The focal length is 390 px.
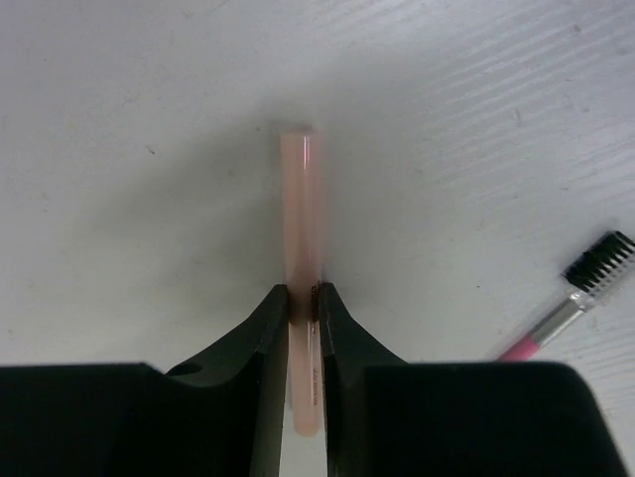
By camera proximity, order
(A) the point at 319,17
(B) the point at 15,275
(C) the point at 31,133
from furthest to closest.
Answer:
1. (B) the point at 15,275
2. (C) the point at 31,133
3. (A) the point at 319,17

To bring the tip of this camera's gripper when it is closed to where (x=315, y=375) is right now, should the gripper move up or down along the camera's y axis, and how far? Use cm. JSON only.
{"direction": "down", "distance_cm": 3.9}

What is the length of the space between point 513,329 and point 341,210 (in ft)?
0.262

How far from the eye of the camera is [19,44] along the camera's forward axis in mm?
123

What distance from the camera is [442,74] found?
0.115 meters

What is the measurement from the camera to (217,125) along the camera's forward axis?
128 millimetres

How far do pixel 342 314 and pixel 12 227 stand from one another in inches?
5.44

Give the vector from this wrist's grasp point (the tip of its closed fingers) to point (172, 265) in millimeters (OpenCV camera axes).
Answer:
(-53, -10, 4)

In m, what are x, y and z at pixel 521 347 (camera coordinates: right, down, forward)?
(0.078, 0.041, 0.151)

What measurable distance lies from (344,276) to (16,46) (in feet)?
0.434

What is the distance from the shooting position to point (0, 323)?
17.6 cm

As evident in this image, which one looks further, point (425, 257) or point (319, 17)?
point (425, 257)

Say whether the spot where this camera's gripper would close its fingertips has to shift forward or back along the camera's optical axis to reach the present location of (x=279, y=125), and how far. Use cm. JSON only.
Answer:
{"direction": "back", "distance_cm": 2.3}

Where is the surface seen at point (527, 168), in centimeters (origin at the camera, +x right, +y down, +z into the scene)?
(6.6, -2.3, 12.4)

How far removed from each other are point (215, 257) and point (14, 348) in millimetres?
117

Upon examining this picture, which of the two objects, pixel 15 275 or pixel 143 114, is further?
pixel 15 275

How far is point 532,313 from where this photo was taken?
0.472 feet

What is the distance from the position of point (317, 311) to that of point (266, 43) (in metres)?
0.096

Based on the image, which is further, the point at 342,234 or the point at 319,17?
the point at 342,234

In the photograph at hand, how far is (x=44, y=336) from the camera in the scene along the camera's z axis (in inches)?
6.97

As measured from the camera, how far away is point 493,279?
0.465 ft

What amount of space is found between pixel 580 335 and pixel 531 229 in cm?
5.0

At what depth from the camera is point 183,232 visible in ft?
0.480

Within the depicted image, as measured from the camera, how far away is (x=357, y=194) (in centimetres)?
13.3

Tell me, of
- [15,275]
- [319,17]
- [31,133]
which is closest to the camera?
[319,17]

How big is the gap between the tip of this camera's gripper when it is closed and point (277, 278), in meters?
0.012

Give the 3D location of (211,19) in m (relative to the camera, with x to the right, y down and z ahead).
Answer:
(-0.032, -0.065, 0.115)
